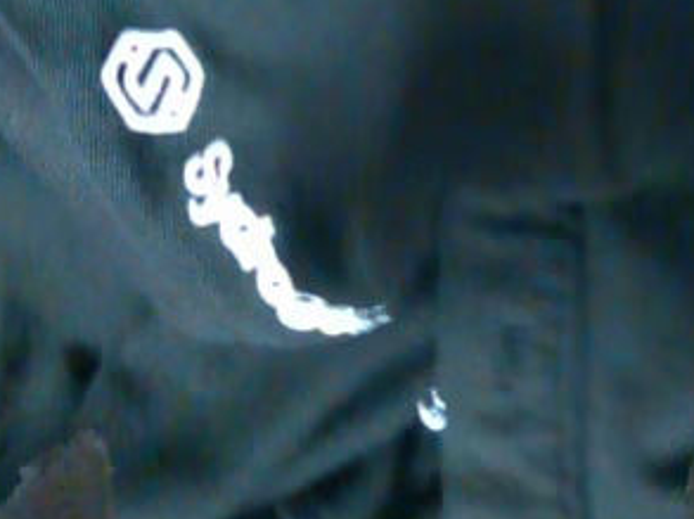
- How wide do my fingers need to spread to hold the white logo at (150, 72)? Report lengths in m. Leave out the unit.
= 0.021
